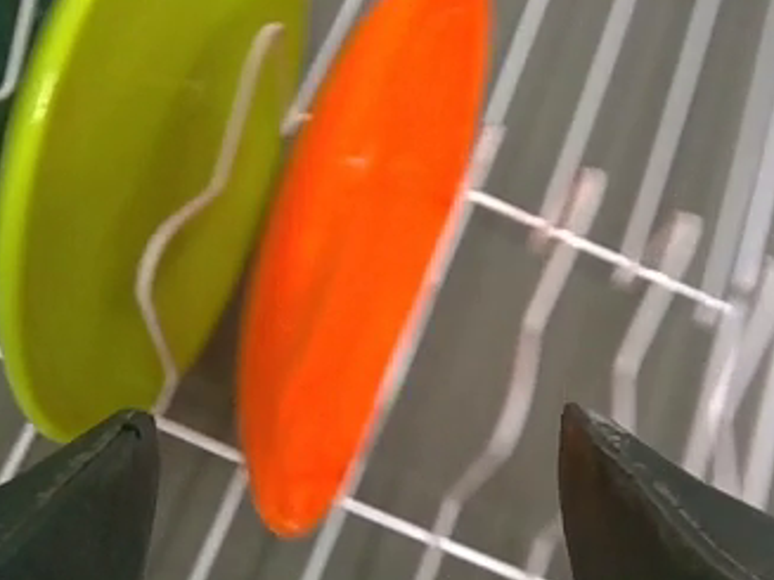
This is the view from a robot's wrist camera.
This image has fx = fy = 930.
In the frame, is the plain orange round plate at 360,240 to the right or to the left of the lime green round plate at 136,145? Answer in JSON. -> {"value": "right"}
The lime green round plate at 136,145 won't move. To reach it, does the plain orange round plate at 360,240 go up or down in the image? Answer in JSON. -> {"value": "up"}
do the fingertips undershoot the plain orange round plate at 360,240 when the gripper goes 4.9 in forward? Answer in JSON. -> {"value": false}
